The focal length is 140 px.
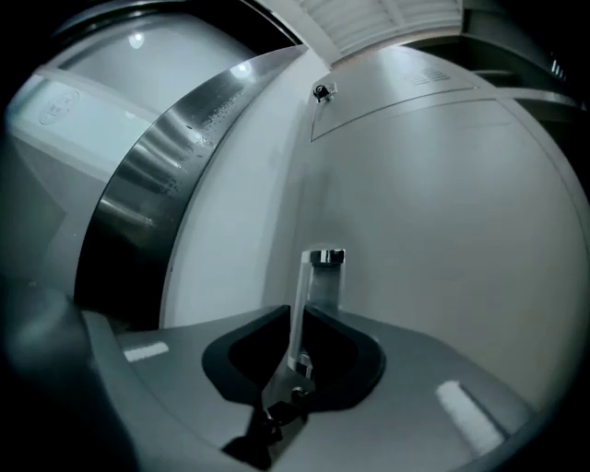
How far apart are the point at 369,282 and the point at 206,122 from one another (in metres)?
0.25

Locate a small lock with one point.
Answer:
[321, 91]

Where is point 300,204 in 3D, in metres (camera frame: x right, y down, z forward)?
(0.006, -0.034, 0.157)

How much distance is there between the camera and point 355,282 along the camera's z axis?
0.356 feet

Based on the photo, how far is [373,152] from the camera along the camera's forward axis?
0.401 feet

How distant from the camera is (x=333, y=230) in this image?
5.04 inches

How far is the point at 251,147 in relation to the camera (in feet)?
0.59

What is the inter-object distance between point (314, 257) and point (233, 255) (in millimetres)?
90

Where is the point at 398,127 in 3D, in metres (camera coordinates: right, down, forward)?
(0.115, -0.120, 0.112)

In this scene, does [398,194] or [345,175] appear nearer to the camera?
[398,194]

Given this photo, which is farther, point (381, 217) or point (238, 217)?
point (238, 217)

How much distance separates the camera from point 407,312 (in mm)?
80

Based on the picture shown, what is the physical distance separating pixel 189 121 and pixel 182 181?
79 millimetres

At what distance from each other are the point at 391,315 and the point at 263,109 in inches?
13.69

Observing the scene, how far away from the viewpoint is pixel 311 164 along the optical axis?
0.17 m

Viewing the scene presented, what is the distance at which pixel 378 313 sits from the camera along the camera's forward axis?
0.308 ft

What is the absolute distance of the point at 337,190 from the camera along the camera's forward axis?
0.14 m

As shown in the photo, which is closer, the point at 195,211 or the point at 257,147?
the point at 195,211
